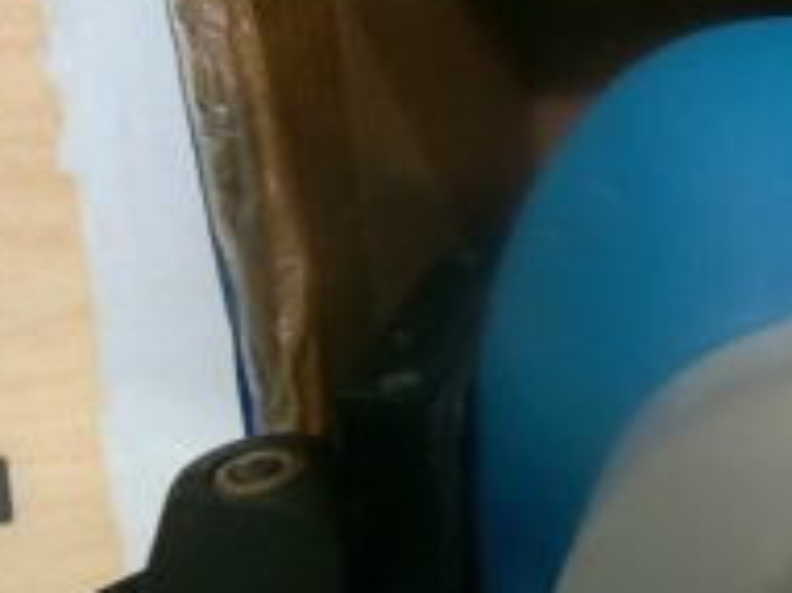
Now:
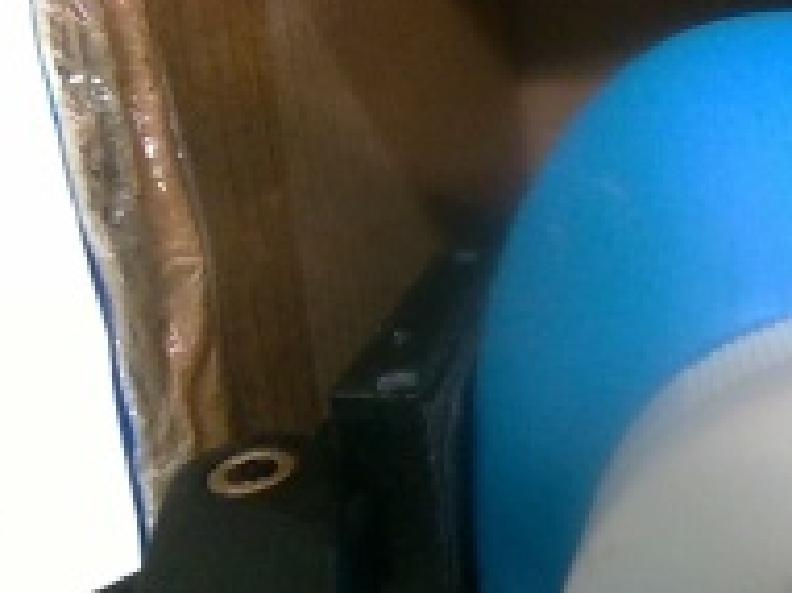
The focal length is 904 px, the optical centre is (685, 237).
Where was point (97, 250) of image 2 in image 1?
[226, 252]
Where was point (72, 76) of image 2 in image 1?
[210, 110]
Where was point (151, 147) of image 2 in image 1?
[267, 166]
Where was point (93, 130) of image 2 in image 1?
[224, 153]
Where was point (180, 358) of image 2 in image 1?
[289, 341]
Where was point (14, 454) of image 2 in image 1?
[47, 451]
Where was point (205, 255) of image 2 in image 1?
[305, 256]
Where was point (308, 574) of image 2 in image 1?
on the gripper
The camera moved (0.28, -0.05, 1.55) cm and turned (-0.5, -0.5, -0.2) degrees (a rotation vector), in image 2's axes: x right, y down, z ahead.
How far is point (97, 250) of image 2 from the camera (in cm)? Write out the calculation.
Same point in image 1: (226, 252)
Lens distortion: small
With the camera's turn undone = (226, 252) rotated by (0.5, 0.5, 0.2) degrees = (236, 242)
Shift in x = 236 − 97 = 139 px
Pixels from centre = 236 − 685 = -449 px
Depth = (focal length × move right − pixels from centre × move ahead) / shift = (904 × 0.28 − (-449) × 1.55) / 139 = (253.12 − (-695.95)) / 139 = 949.07 / 139 = 6.8 cm
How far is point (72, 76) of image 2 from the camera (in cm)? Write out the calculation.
Same point in image 1: (210, 110)
Lens distortion: small
With the camera's turn undone = (210, 110) rotated by (0.5, 0.5, 0.2) degrees = (220, 101)
Shift in x = 220 − 72 = 148 px
Pixels from centre = 220 − 685 = -465 px
Depth = (focal length × move right − pixels from centre × move ahead) / shift = (904 × 0.28 − (-465) × 1.55) / 148 = (253.12 − (-720.75)) / 148 = 973.87 / 148 = 6.6 cm
